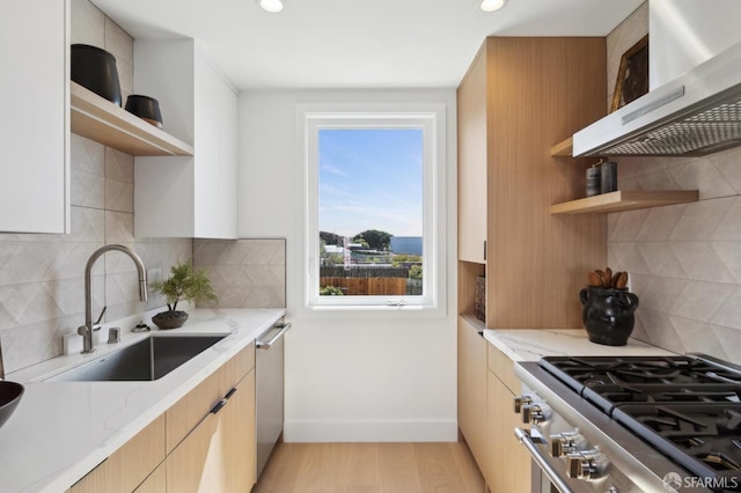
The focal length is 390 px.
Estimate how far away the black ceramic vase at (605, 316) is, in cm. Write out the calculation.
Opposite edges: (609, 287), (609, 345)
Real span ~ 23.6 cm
Apparent span = 345 - 287 = 58 px
Depth = focal length * real span / apparent span = 390 * 23.6 / 58 = 158.7 cm
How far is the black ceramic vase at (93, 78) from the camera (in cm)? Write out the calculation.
Opposite edges: (71, 44), (121, 106)
Real span ~ 28.8 cm
Apparent span = sqrt((121 - 71)**2 + (106 - 44)**2) = 80 px
Depth = focal length * real span / apparent span = 390 * 28.8 / 80 = 140.4 cm
